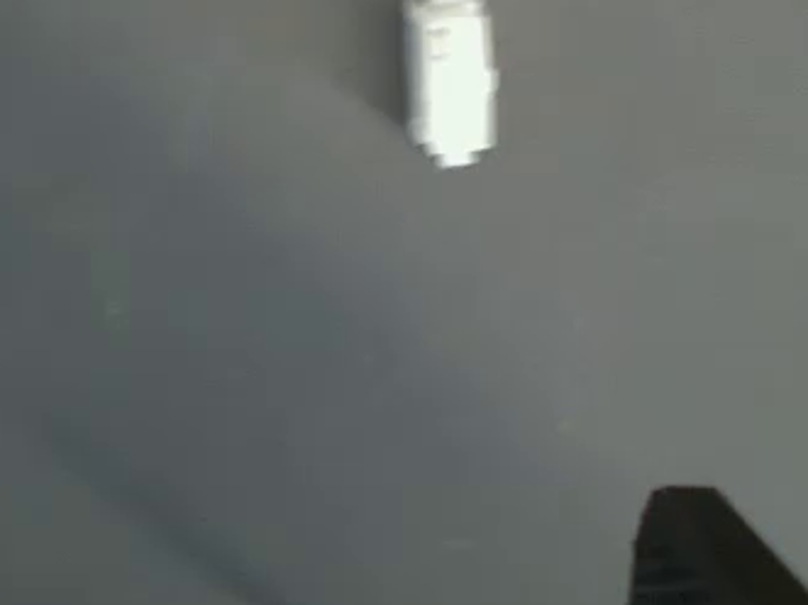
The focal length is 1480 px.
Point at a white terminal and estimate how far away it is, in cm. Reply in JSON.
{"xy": [447, 47], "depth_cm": 25.8}
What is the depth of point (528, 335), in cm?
28.9
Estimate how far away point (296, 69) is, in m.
0.276
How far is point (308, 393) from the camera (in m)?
0.294
